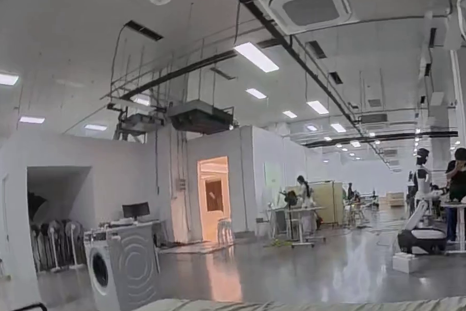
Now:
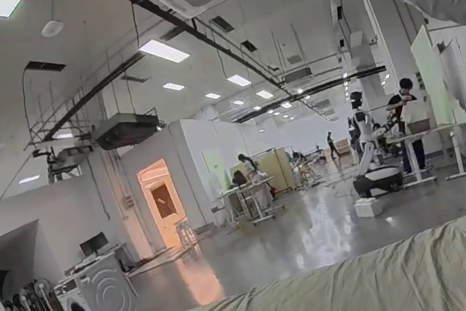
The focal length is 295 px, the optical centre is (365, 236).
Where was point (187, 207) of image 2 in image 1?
[234, 209]
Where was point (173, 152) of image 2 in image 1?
[237, 154]
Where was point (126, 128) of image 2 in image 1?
[201, 116]
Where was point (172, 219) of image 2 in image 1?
[217, 216]
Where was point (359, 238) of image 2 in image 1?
[388, 289]
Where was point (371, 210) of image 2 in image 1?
[407, 266]
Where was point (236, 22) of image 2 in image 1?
[329, 51]
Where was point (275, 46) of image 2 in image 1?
[360, 85]
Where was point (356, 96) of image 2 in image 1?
[423, 153]
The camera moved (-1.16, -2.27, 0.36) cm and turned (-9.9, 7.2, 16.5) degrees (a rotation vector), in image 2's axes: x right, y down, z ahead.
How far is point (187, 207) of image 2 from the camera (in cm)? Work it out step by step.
Match in image 1: (234, 209)
Lens distortion: too large to triangulate
Depth by eye ≈ 658.8 cm
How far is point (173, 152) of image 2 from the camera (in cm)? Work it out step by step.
Match in image 1: (237, 154)
Lens distortion: too large to triangulate
Depth by eye ≈ 624.5 cm
